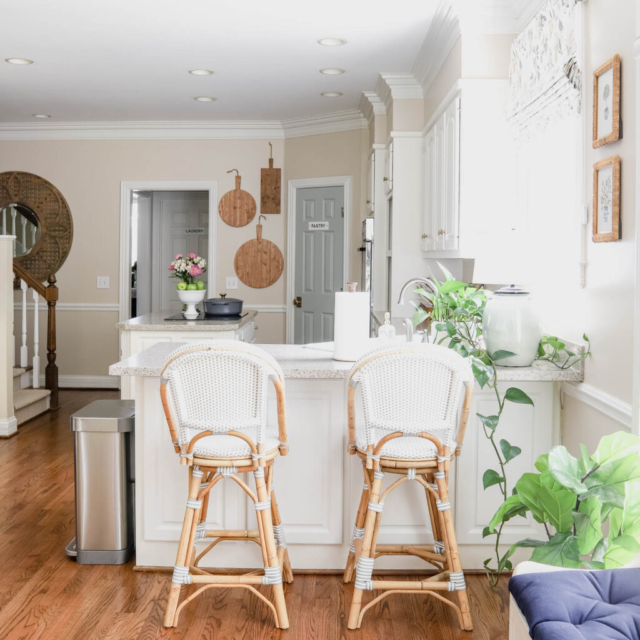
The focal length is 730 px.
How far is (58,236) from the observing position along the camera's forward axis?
6859 millimetres

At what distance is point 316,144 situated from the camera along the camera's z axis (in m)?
6.46

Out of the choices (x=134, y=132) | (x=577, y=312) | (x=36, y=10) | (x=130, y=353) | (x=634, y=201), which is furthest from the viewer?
(x=134, y=132)

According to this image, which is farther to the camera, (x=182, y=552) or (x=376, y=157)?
(x=376, y=157)

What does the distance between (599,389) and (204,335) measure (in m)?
2.89

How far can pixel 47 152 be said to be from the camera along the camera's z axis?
6836mm

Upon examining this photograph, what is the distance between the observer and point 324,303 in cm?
648

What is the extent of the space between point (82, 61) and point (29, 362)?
2.92 metres

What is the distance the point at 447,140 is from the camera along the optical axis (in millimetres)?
3902

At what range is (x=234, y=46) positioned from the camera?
4.34 meters

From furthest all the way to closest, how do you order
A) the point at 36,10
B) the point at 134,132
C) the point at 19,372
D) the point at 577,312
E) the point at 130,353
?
the point at 134,132, the point at 19,372, the point at 130,353, the point at 36,10, the point at 577,312

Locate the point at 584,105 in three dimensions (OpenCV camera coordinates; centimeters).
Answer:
(95, -77, 261)

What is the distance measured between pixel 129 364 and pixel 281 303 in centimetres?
408

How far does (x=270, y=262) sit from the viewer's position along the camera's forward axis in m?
6.73

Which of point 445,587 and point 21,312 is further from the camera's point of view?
point 21,312

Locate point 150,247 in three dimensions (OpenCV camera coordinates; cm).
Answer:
(-189, -81, 815)

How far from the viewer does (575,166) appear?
2730mm

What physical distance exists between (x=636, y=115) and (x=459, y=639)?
1707 millimetres

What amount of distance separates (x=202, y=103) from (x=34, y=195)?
81.1 inches

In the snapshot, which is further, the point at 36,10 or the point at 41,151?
the point at 41,151

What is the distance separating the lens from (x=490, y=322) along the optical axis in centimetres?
284

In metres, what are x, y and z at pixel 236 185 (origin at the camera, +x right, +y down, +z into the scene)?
(-0.77, -1.24, 6.72)

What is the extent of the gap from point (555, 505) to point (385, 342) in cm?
113
